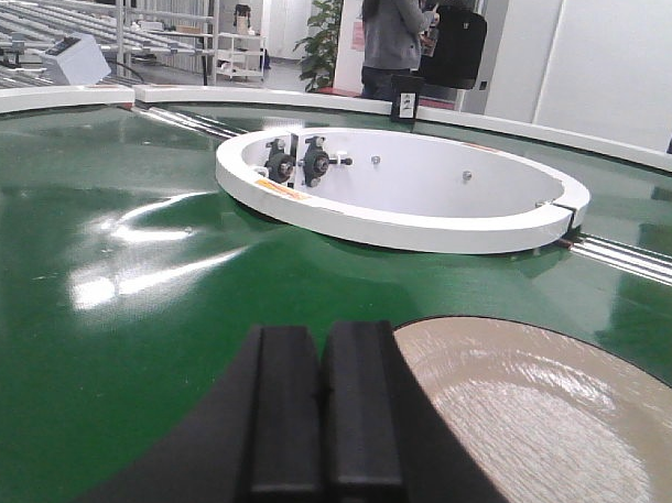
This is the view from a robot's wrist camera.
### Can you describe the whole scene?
A shiny green surface with a white rim fills most of the view, with a large white ring holding small dark fittings and a flat beige round piece nearer the camera. Dark gripper jaws reach in from the bottom edge. In the background, a person in a grey top stands near a green plant, with metal racks off to the left.

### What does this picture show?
It shows a glossy green surface with a raised white ring and a flat beige round piece on it, seen past the dark jaws of a gripper.

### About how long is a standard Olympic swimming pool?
A standard Olympic swimming pool is 50 metres long.

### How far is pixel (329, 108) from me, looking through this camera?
157.4 centimetres

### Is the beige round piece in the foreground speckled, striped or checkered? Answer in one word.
Speckled

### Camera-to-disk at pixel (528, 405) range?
36.7 centimetres

